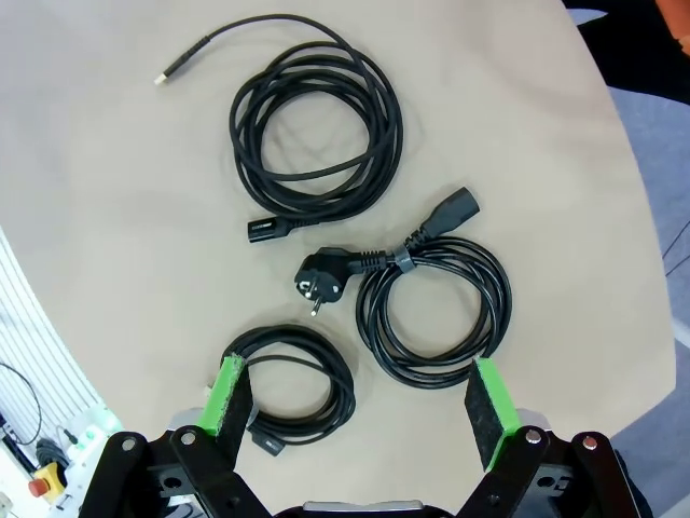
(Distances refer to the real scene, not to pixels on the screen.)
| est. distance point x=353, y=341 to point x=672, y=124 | 60.2 inches |
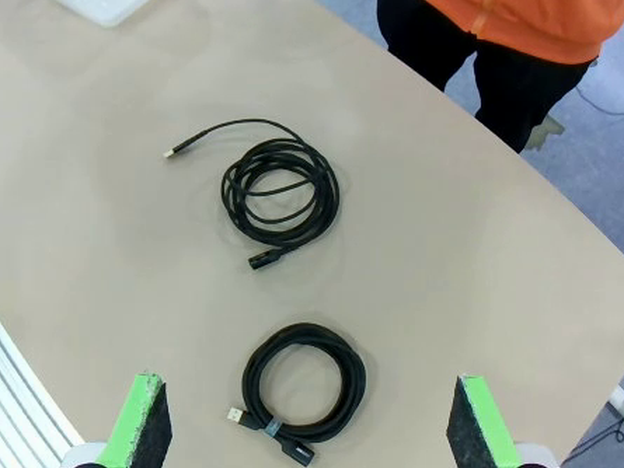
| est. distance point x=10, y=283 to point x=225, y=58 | 15.9 inches |
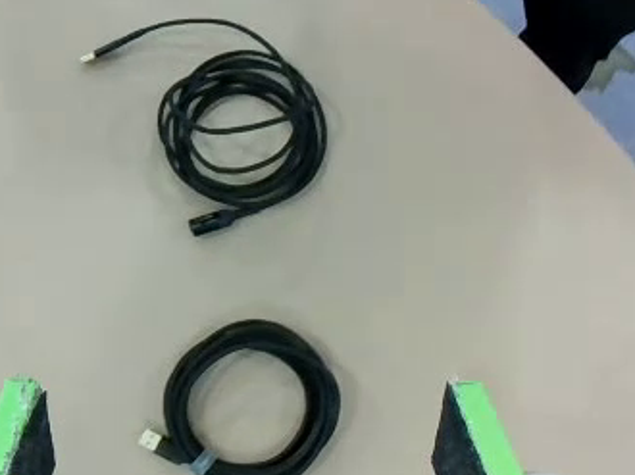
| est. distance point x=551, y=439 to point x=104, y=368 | 13.6 inches |
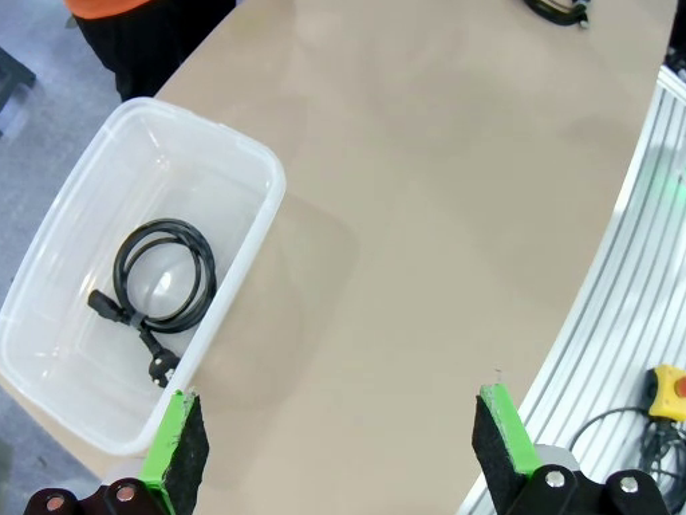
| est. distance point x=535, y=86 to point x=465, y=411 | 17.6 inches |
